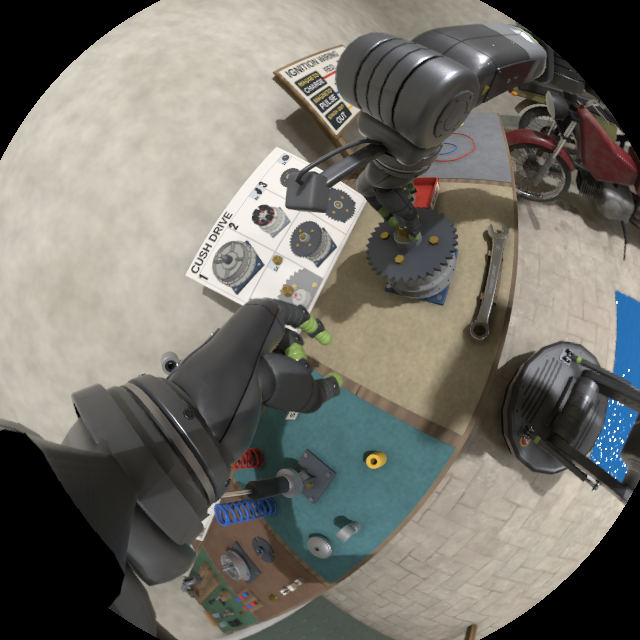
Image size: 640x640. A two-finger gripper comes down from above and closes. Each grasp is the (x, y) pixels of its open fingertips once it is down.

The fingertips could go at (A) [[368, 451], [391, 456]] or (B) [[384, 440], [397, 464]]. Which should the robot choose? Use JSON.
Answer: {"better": "A", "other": "misses"}

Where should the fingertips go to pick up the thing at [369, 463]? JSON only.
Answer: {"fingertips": [[372, 447], [385, 470]]}

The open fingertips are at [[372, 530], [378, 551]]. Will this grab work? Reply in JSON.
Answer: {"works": false, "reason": "misses"}

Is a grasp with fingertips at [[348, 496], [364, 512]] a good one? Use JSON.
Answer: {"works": false, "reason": "misses"}

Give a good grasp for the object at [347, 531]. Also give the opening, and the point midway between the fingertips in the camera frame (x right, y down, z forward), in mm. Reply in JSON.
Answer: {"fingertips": [[343, 521], [360, 535]], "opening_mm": 43, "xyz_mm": [54, 351, 239]}

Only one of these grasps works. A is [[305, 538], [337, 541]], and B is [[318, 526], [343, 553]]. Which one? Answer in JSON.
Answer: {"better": "A", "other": "slips"}

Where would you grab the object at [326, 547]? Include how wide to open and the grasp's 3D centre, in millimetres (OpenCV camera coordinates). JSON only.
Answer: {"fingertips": [[310, 532], [334, 558]], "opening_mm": 76, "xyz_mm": [5, 438, 253]}

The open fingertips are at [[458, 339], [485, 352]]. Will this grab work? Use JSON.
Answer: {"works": false, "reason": "slips"}

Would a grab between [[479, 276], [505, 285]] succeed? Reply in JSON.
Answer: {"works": true}

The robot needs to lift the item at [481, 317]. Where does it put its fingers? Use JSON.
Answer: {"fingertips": [[482, 275], [503, 280]]}

